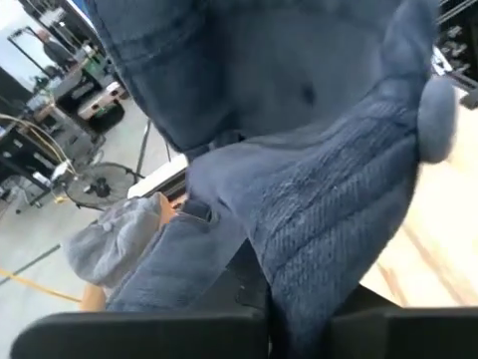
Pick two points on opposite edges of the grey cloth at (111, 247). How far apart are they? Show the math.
Actual span ≈ 17.5 cm
Edge pixels: (76, 274), (160, 212)
Span in the image = √((160 − 76)² + (274 − 212)²) = 104 px
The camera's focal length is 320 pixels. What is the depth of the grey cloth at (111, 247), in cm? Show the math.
Distance = focal length × actual span / span in the image = 320 × 17.5 / 104 = 53.8 cm
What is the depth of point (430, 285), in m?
0.334
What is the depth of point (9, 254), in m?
3.978
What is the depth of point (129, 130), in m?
4.513
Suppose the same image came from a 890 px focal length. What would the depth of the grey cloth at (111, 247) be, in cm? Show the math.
Distance = focal length × actual span / span in the image = 890 × 17.5 / 104 = 149.8 cm
